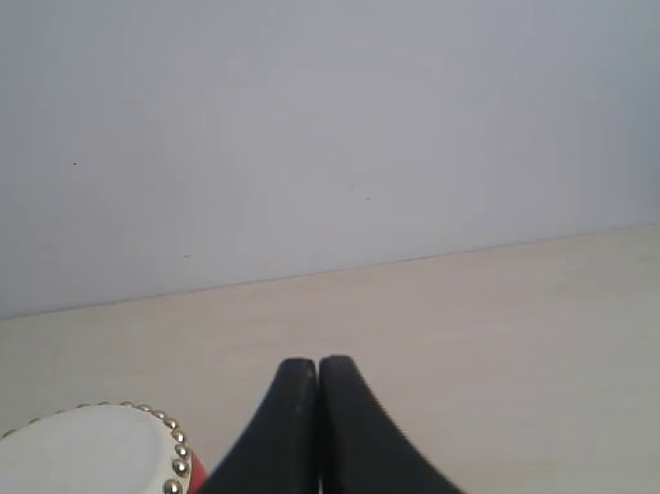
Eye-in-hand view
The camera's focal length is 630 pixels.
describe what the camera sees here A light tabletop against a pale wall, with a drum-like object with a white top, red side and gold studs partly in view at lower left, and a black gripper at the bottom center.
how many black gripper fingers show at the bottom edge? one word Two
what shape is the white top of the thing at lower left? Round, like a disc
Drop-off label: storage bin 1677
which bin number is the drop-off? Bin 1677
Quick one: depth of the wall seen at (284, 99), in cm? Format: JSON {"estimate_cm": 61.5}
